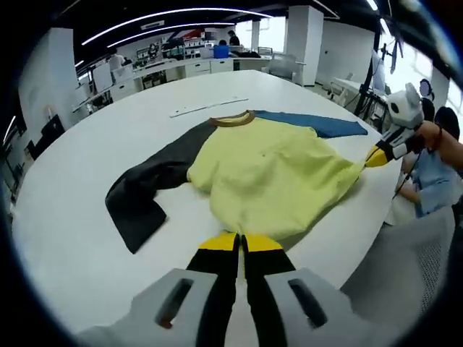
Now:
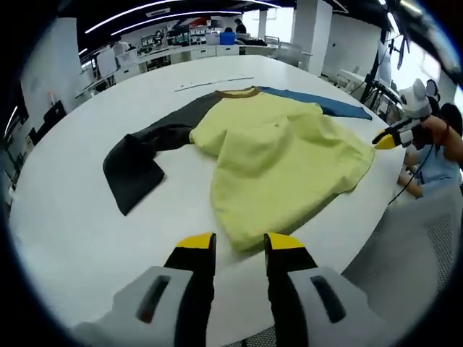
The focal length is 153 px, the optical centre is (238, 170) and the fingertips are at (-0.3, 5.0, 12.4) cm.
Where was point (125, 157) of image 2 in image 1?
[127, 199]
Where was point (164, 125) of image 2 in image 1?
[162, 162]
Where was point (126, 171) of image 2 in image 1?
[129, 211]
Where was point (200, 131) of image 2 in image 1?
[197, 168]
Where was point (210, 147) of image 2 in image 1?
[208, 185]
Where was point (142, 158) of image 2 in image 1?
[142, 201]
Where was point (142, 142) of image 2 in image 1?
[142, 180]
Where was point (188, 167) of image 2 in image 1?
[187, 206]
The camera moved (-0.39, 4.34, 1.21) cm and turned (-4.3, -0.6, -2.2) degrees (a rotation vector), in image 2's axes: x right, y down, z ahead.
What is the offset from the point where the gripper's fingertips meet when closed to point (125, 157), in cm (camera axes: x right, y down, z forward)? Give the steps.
In image 1: (127, 199)
Lens distortion: too large to triangulate
Depth by eye ≈ 18.6 cm
Right of the camera ≈ -17.2 cm
Down from the camera ≈ -1.9 cm
From the fingertips = (right, down, depth) - fingertips = (-17.2, -1.9, 18.6) - (-0.3, 5.0, 12.4) = (-16.9, -6.9, 6.2) cm
Between the fingers? no
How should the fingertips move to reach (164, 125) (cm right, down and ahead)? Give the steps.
In image 1: (162, 162)
Lens distortion: too large to triangulate
Depth by eye ≈ 25.8 cm
Right of the camera ≈ -14.0 cm
Down from the camera ≈ -8.6 cm
From the fingertips = (right, down, depth) - fingertips = (-14.0, -8.6, 25.8) - (-0.3, 5.0, 12.4) = (-13.7, -13.6, 13.4) cm
Between the fingers? no
